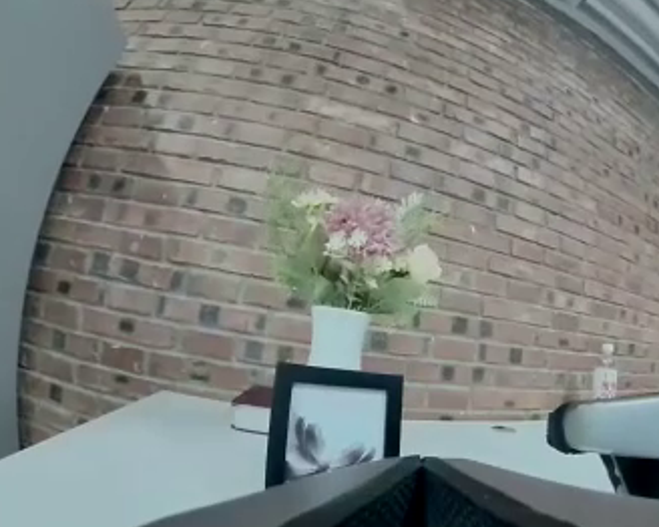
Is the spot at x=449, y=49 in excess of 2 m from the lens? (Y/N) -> N.
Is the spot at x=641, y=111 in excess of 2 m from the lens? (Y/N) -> N.
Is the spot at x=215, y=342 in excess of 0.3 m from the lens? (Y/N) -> Y.
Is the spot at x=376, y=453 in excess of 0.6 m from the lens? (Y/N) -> N.
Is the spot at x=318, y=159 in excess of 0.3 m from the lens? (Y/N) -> Y.
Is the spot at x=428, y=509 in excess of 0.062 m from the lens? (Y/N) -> Y.
